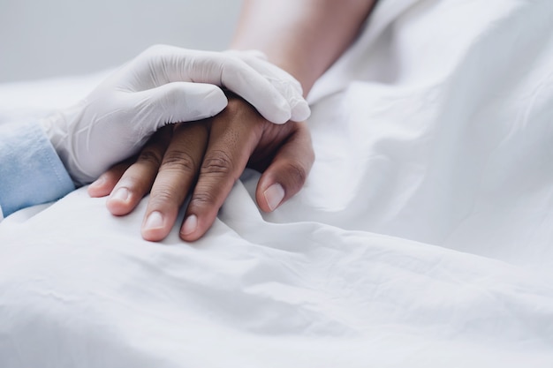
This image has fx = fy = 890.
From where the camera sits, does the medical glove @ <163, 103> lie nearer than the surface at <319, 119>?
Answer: Yes.
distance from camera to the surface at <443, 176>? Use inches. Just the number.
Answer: 20.0
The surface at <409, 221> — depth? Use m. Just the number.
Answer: 0.494
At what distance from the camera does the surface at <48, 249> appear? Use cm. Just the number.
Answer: 43.3
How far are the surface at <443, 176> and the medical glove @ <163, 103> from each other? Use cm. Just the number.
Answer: 16.3
